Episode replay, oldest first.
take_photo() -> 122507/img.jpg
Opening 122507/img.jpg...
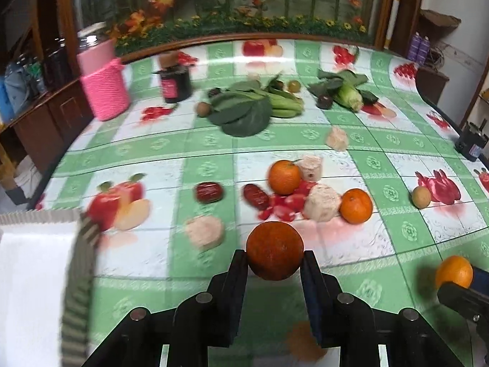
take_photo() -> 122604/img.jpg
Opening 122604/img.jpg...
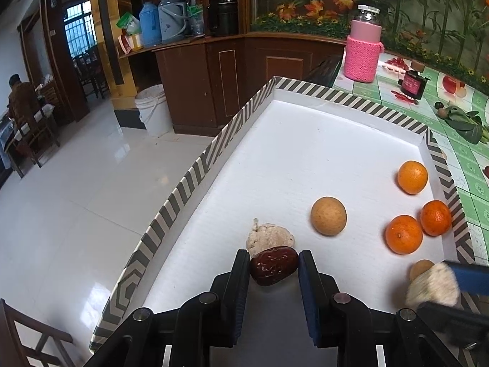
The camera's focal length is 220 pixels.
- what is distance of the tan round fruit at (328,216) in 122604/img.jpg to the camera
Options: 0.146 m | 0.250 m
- 0.146 m
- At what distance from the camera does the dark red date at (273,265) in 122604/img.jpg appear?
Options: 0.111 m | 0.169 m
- 0.111 m
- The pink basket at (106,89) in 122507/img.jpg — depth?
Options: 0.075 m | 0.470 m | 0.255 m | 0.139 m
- 0.255 m
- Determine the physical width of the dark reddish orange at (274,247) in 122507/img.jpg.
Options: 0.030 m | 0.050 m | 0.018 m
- 0.030 m
